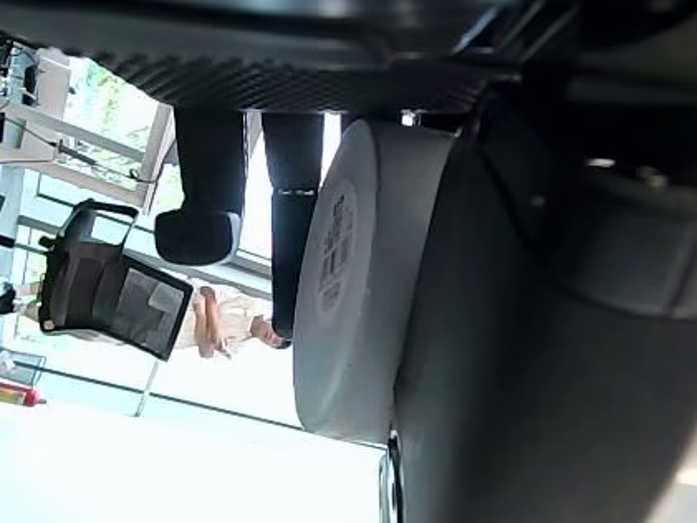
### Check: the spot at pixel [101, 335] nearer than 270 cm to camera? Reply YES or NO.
YES.

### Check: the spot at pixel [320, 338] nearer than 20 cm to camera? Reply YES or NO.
YES.

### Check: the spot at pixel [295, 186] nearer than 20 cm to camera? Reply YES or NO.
YES.

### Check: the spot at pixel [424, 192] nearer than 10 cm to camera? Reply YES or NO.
YES.

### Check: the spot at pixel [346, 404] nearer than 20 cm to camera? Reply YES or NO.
YES.

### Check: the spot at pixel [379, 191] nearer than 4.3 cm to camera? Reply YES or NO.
NO.

